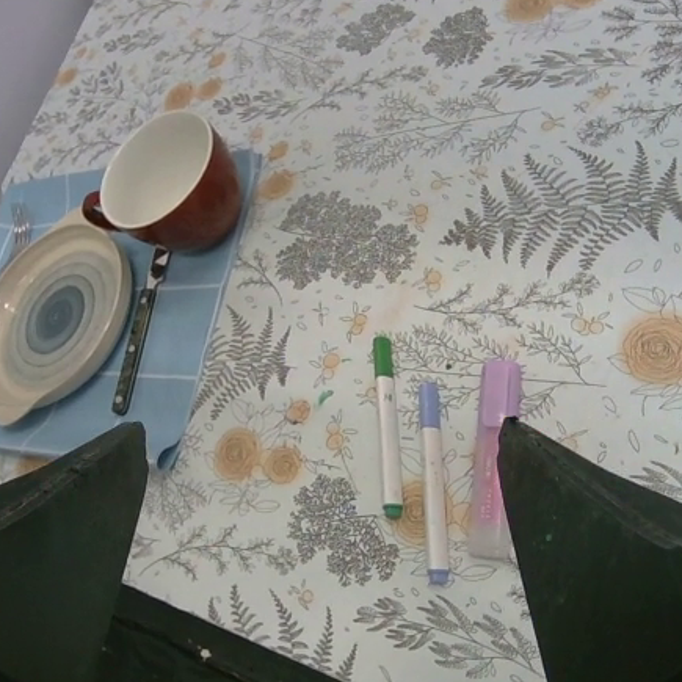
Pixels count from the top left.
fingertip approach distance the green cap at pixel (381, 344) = 21cm
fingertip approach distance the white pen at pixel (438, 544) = 7cm
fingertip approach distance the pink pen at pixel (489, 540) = 6cm
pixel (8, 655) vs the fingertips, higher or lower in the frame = lower
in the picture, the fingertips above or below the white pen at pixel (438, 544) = above
